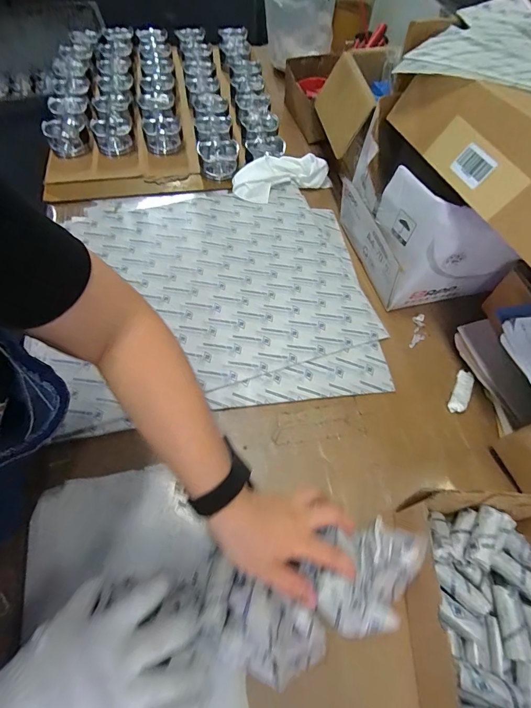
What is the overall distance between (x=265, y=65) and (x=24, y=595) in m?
1.273

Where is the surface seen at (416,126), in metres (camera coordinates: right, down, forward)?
(0.195, -0.293, 0.464)

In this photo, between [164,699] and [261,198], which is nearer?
[164,699]

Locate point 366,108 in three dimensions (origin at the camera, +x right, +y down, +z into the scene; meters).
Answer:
(0.161, -0.390, 0.572)

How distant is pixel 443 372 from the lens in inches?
21.29

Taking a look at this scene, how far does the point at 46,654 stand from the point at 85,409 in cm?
26.3

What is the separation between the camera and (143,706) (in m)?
0.277

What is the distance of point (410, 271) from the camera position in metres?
0.526

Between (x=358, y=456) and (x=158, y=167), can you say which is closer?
(x=358, y=456)

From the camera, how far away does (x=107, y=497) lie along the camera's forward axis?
1.436ft

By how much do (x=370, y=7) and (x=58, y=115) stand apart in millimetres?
873

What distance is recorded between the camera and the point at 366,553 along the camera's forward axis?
14.88 inches

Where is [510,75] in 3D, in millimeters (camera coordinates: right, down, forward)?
(277, -315, 407)

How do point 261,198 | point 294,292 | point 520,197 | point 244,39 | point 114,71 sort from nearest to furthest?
1. point 520,197
2. point 294,292
3. point 261,198
4. point 114,71
5. point 244,39

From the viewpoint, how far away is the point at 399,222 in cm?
50.4

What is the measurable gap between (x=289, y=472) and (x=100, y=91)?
0.937m

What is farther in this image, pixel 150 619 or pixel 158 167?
pixel 158 167

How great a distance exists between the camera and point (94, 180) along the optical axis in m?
0.740

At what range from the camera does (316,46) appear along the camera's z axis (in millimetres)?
1045

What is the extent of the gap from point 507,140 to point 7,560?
26.96 inches

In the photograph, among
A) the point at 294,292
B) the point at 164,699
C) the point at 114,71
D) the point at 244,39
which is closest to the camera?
the point at 164,699

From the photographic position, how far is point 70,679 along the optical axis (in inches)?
10.63

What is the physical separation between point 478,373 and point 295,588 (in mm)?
401
